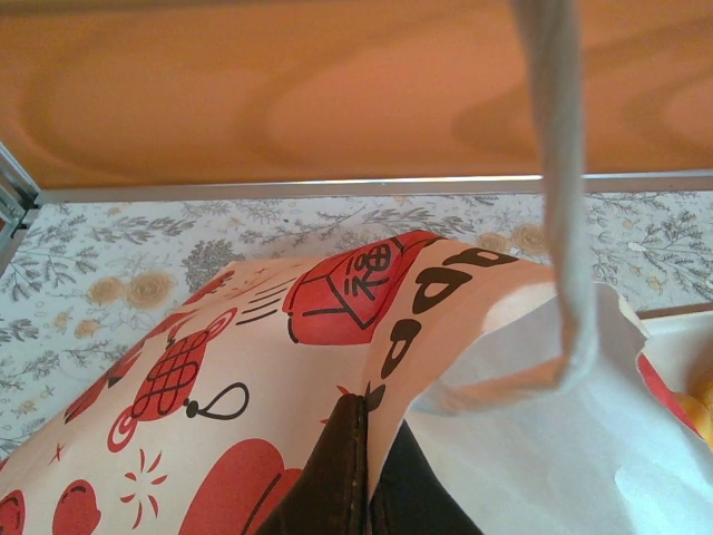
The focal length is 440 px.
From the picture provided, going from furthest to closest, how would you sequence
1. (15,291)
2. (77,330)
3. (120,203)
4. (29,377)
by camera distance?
1. (120,203)
2. (15,291)
3. (77,330)
4. (29,377)

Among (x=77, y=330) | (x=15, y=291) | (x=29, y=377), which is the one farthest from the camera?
(x=15, y=291)

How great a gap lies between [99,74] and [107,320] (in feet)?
0.734

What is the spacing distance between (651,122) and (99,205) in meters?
0.573

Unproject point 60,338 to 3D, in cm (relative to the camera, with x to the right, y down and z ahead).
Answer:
(-25.1, 6.1, 36.5)

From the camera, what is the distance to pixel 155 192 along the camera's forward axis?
47.2cm

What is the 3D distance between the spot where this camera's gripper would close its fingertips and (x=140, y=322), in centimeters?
33.4

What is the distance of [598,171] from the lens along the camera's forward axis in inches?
18.71

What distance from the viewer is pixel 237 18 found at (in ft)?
1.165

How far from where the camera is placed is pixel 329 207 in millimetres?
443

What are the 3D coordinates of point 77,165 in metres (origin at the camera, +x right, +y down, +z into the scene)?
(-0.309, -0.111, 0.475)

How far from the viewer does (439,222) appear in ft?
1.399

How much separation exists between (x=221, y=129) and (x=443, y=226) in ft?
0.803

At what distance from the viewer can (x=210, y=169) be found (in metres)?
0.482

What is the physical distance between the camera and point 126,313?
14.82 inches

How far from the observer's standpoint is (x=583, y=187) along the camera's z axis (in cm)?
44.3

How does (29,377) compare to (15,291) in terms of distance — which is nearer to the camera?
(29,377)

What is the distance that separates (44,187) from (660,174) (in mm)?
692

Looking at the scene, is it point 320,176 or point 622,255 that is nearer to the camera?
point 622,255

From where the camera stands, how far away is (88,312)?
0.379 metres

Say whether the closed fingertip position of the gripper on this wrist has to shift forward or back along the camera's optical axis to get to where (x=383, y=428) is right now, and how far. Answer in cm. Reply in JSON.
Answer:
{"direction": "back", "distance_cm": 2.2}

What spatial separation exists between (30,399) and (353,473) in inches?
14.93

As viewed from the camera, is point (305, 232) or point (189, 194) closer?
point (305, 232)

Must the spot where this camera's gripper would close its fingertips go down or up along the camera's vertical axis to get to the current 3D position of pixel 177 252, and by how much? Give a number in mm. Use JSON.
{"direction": "up", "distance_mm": 46}

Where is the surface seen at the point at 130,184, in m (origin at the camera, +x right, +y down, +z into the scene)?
(-0.260, -0.094, 0.496)

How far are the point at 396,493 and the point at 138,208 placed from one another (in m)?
0.466

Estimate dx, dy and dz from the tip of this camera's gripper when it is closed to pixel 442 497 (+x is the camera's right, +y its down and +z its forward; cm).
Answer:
(0.9, -0.3, -4.0)
